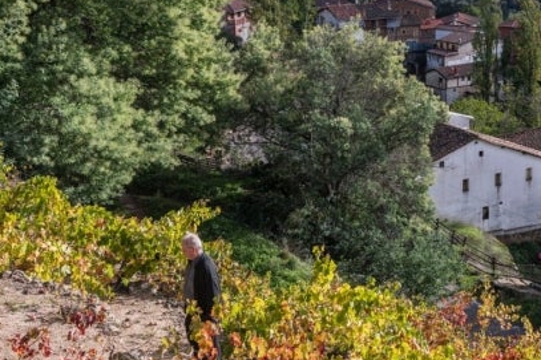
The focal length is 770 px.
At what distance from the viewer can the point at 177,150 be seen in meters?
21.4

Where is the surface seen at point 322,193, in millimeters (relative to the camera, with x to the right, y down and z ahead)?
(1273, 323, 18922)

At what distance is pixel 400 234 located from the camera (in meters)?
17.5

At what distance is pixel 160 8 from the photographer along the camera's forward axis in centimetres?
1688

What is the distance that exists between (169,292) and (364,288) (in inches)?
162

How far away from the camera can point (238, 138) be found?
20198 mm

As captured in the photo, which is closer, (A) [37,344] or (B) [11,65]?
(A) [37,344]

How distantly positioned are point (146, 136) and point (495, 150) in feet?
53.8

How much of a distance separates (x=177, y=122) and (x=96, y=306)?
31.2 ft

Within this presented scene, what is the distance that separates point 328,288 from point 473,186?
23.3m

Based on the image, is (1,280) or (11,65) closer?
(1,280)

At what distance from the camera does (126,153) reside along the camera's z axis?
51.1ft

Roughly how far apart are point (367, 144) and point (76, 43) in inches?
265

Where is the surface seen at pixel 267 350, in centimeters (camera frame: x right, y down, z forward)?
(-2, 130, 599)

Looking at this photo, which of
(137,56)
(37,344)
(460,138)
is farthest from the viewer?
(460,138)

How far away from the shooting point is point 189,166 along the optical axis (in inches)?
1003

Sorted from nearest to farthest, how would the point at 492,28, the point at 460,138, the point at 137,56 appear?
1. the point at 137,56
2. the point at 460,138
3. the point at 492,28

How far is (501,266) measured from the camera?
25.5m

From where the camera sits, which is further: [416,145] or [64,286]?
[416,145]

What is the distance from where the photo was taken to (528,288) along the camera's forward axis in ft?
77.9

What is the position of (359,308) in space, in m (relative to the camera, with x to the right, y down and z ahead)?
(0.79, 1.14, 6.82)

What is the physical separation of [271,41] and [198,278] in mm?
14264

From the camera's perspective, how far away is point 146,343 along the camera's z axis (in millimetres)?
8357
